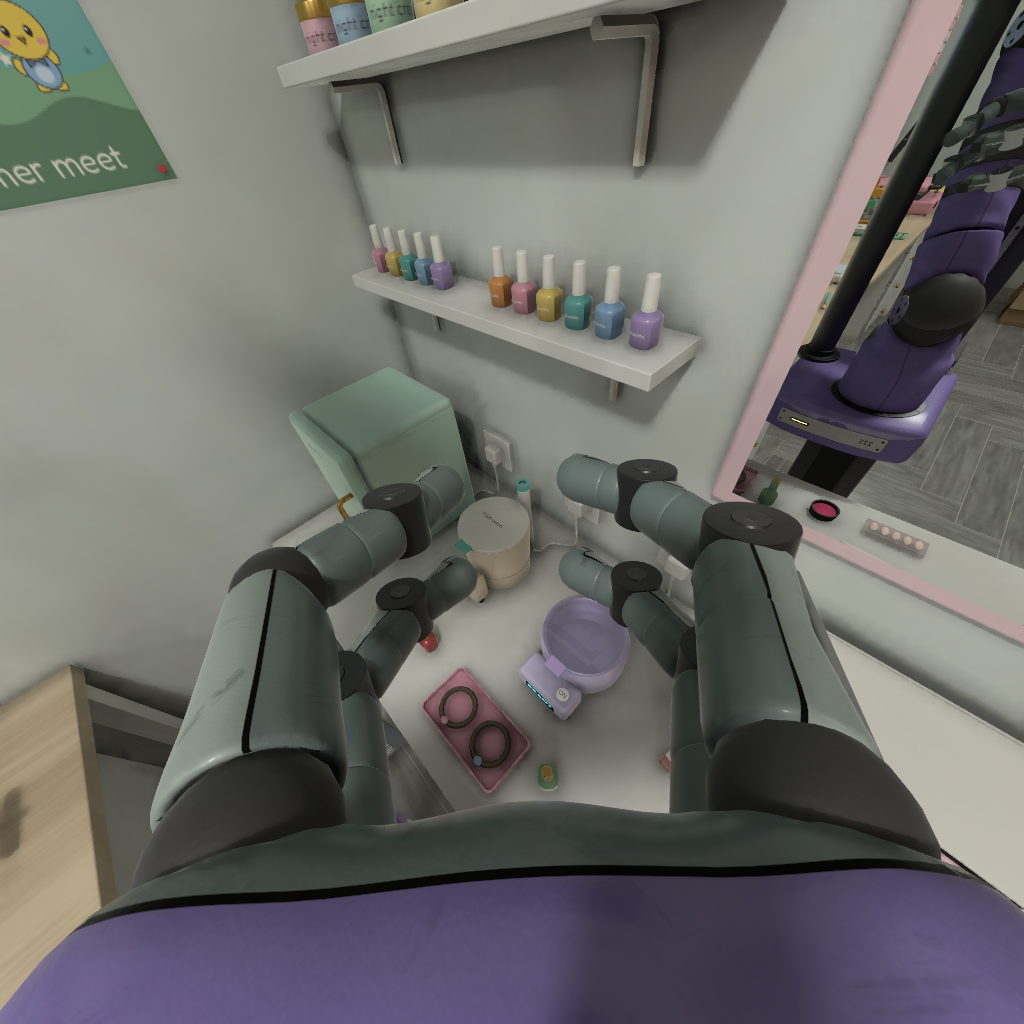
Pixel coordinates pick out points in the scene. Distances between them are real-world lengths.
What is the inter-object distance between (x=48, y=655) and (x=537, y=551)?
949 millimetres

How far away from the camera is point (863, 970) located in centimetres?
2.3

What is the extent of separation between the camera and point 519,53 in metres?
0.387

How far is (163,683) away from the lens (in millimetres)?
906

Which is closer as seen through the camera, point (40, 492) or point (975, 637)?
point (975, 637)

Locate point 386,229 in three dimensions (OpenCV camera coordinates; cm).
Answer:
(-20.5, -46.0, 62.3)

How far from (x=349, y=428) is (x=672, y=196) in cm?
55.9

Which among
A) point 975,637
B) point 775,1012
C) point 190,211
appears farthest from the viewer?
point 190,211

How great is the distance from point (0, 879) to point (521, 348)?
1078 millimetres

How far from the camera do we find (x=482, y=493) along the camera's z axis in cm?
95.8

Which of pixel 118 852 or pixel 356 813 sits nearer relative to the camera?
pixel 356 813

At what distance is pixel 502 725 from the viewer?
0.594m

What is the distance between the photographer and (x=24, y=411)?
1.821 feet

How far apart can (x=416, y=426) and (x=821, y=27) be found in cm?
60.0

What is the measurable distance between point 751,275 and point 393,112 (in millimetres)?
558

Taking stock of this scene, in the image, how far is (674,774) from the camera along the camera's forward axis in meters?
0.076

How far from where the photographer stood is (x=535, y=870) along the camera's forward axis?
2.8 cm

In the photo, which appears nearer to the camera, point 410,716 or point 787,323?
point 787,323

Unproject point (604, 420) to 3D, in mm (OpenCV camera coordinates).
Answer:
(143, -142, 592)

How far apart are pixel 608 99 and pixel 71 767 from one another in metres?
1.169

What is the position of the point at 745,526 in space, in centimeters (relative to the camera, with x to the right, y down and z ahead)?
(4.6, 0.3, 7.5)

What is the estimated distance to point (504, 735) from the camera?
1.922 ft

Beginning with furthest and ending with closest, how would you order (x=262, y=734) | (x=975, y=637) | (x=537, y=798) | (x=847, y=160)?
1. (x=537, y=798)
2. (x=975, y=637)
3. (x=847, y=160)
4. (x=262, y=734)
